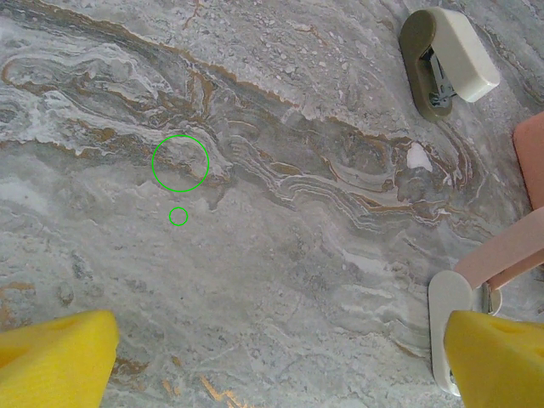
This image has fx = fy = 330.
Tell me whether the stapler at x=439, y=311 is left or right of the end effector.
right
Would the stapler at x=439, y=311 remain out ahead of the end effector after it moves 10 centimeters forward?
no
